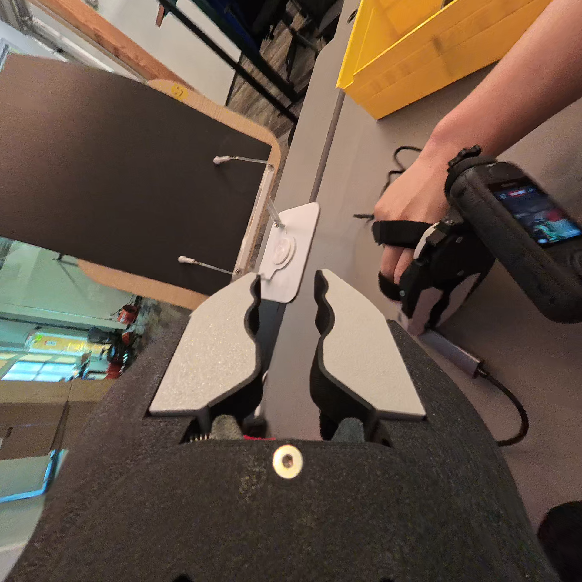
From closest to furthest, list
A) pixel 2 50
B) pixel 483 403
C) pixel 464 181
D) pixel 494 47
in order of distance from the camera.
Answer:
pixel 464 181 → pixel 483 403 → pixel 494 47 → pixel 2 50

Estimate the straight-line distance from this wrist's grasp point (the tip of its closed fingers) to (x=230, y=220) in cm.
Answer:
29.9

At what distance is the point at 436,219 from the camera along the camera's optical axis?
21.5 centimetres

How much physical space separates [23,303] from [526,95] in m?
6.94

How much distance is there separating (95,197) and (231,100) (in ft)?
17.96

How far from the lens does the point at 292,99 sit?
234.9 centimetres

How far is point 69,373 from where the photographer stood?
468.6 cm

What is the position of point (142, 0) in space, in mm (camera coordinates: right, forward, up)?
(-2270, 3736, 4441)

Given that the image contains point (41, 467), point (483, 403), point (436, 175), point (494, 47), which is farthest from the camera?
point (41, 467)

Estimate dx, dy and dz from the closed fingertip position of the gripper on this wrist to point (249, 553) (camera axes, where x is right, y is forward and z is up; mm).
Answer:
(-6, -105, -50)

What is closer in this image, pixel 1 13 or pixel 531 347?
pixel 531 347

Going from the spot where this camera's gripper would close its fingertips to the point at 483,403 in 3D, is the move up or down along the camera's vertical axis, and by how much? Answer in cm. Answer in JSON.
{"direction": "down", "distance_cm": 11.7}

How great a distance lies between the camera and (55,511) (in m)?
0.04

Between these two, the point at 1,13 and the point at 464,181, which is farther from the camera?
the point at 1,13

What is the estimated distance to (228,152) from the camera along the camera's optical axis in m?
0.41

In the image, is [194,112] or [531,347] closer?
[531,347]

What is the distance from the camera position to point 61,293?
499.9cm

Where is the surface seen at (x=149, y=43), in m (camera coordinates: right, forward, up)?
(-2.215, 3.816, 3.863)

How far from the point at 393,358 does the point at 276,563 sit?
5.7 cm

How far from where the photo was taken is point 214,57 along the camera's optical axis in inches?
175.21

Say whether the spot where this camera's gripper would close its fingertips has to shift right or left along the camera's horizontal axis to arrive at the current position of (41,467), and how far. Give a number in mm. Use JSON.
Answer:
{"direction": "left", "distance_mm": 3213}

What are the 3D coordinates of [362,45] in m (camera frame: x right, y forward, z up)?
(0.124, 0.424, 0.426)

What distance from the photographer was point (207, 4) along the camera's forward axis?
71.93 inches

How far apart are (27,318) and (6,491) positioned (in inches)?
135.07

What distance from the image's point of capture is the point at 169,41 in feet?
13.08

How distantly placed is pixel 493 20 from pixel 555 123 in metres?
0.14
